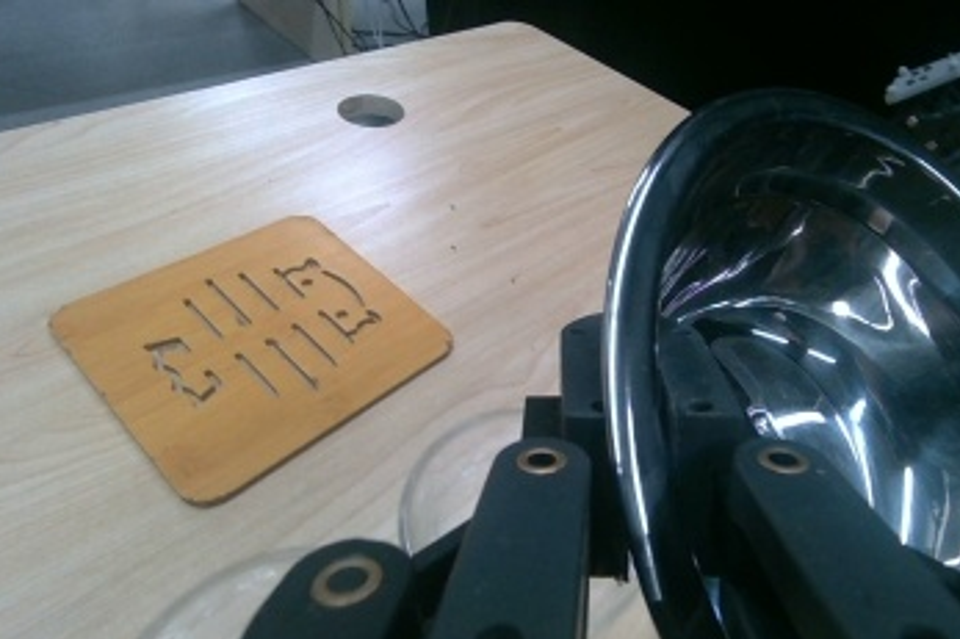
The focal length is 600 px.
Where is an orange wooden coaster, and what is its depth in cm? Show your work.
Pixel: (236, 349)
Edges: (120, 418), (363, 260)
Apparent size = √((363 - 120)² + (418 - 260)²) = 290 px
True size ≈ 14.0 cm
Distance from the camera = focal length × true size / apparent size = 600 × 14.0 / 290 = 29.0 cm
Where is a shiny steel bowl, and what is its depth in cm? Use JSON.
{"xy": [817, 253], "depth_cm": 18.3}
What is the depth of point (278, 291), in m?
0.319
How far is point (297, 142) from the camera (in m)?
0.417
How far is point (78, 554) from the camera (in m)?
0.219
